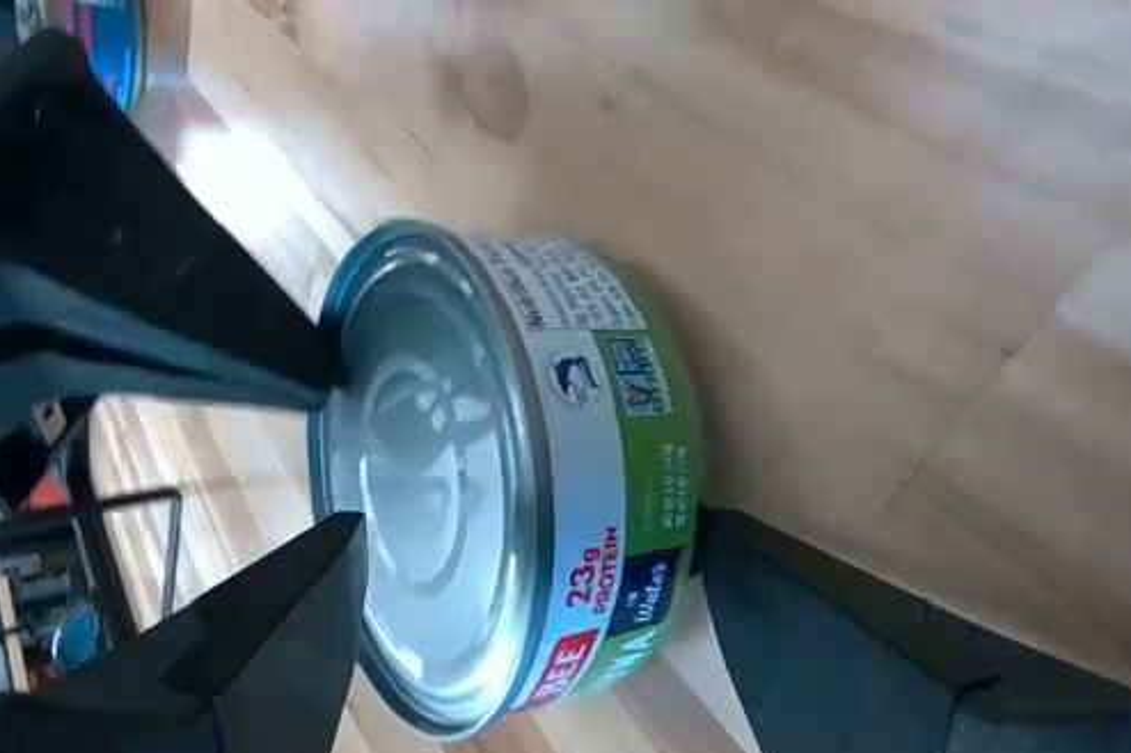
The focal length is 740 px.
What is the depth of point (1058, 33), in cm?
7.4
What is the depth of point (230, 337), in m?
0.14
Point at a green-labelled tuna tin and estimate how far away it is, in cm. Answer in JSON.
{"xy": [502, 436], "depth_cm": 9.6}
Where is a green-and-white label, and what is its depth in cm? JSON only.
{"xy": [610, 387], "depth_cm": 9.7}
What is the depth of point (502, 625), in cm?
9.8
